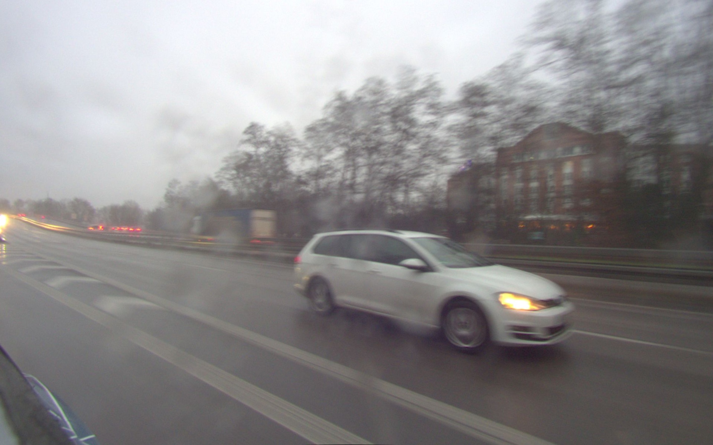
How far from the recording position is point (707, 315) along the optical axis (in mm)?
5462

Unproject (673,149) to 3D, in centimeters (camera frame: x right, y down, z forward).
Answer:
(2277, -493, 2616)

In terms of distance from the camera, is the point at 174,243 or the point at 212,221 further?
the point at 212,221

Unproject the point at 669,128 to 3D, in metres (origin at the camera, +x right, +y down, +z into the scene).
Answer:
(23.18, -6.58, 26.94)

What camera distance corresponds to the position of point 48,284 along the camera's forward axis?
9628 millimetres

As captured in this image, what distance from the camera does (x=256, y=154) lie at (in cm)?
6069

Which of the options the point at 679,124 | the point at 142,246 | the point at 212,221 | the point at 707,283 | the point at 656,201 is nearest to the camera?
the point at 707,283

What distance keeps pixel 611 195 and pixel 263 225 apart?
29916mm

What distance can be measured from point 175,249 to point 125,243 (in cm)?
1447

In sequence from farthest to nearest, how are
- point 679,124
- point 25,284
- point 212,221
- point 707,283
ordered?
point 212,221 → point 679,124 → point 25,284 → point 707,283

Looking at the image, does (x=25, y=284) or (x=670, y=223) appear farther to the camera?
(x=670, y=223)

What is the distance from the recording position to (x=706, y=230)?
26582 millimetres

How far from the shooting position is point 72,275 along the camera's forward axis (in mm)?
11530

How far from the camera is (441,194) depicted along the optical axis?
3915cm

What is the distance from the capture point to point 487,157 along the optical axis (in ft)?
120

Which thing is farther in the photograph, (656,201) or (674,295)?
(656,201)

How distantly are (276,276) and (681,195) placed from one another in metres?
29.0

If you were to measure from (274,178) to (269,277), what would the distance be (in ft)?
134

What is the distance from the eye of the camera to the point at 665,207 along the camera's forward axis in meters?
26.9

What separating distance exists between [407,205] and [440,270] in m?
35.7

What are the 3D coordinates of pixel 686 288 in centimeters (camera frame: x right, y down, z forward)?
(508, 99, 561)

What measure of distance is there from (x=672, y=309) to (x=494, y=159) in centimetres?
3263

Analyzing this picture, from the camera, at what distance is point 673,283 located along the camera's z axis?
571 centimetres
